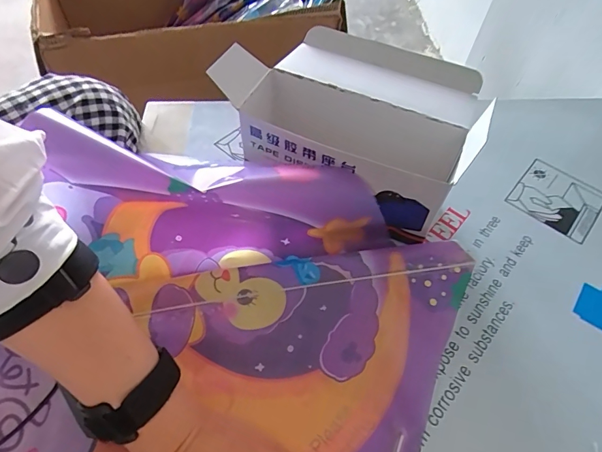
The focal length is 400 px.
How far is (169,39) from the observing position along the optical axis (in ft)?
2.53

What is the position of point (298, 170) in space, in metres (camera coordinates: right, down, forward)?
(-0.002, -0.049, 0.350)

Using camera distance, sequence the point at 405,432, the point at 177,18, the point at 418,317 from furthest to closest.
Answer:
the point at 177,18 → the point at 418,317 → the point at 405,432

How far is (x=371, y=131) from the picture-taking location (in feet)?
1.48

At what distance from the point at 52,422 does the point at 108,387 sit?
137mm

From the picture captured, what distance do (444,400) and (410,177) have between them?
0.19 m

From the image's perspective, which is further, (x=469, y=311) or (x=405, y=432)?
(x=469, y=311)

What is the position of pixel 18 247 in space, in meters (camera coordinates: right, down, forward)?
(-0.143, 0.011, 0.201)

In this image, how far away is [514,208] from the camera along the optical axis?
45.9 centimetres

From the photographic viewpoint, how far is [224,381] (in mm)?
337

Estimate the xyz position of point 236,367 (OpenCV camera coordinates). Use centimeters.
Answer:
(-5.7, 12.3, 34.5)

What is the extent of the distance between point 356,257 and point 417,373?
0.11 metres

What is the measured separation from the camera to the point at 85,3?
3.326ft

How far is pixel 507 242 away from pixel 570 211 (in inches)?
3.83

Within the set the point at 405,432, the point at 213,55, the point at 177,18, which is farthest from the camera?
the point at 177,18

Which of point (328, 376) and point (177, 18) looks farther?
point (177, 18)

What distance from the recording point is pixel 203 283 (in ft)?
1.21

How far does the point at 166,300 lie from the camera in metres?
0.37

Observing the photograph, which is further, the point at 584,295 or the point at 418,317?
the point at 584,295

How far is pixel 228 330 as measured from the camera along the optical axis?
0.35 meters

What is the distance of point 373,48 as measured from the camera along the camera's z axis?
45.5cm

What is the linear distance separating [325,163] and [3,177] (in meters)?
0.25

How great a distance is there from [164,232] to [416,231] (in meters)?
0.25
